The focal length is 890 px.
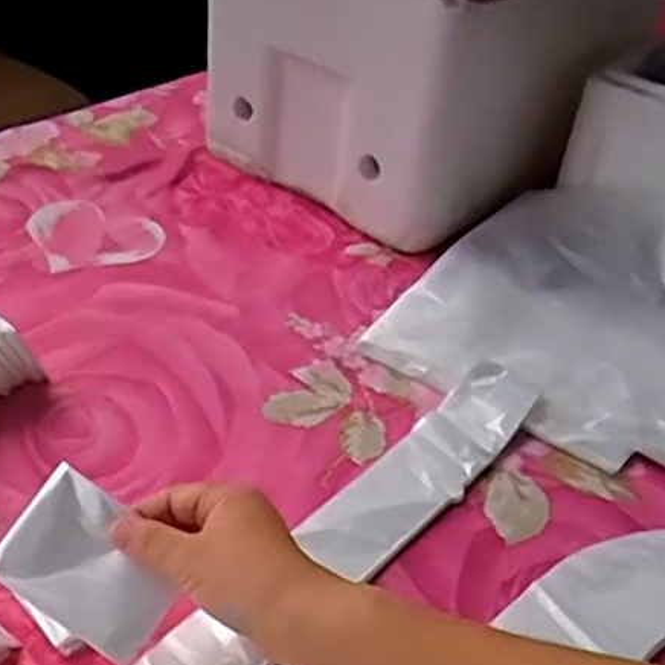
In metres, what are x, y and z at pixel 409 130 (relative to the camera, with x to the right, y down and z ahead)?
(0.064, -0.169, 0.760)

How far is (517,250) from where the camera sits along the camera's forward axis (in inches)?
31.95

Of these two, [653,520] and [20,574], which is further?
[653,520]

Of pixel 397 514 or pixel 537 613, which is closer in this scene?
pixel 537 613

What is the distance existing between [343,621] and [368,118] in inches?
19.89

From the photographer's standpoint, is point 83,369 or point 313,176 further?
point 313,176

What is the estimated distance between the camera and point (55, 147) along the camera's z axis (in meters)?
0.909

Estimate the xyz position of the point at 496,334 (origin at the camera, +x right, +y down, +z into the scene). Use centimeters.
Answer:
(12.9, 0.2, 71.2)

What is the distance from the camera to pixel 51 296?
717 millimetres

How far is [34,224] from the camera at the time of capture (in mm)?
792

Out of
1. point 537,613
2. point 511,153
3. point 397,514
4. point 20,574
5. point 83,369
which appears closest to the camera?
point 20,574

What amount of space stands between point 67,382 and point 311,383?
0.178m

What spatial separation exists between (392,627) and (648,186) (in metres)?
0.582

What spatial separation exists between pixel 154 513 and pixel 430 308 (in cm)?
35.3

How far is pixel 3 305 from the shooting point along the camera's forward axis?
0.705 m

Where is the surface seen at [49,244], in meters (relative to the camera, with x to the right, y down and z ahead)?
(-0.246, -0.076, 0.768)

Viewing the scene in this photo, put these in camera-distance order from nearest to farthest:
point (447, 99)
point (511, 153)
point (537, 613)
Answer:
point (537, 613)
point (447, 99)
point (511, 153)

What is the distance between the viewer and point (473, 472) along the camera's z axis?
607mm

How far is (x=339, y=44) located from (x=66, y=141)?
0.329 metres

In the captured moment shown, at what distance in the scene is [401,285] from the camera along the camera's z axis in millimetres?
784

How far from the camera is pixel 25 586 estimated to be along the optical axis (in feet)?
1.368

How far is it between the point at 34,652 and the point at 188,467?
0.545 feet

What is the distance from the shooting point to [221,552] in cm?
39.5
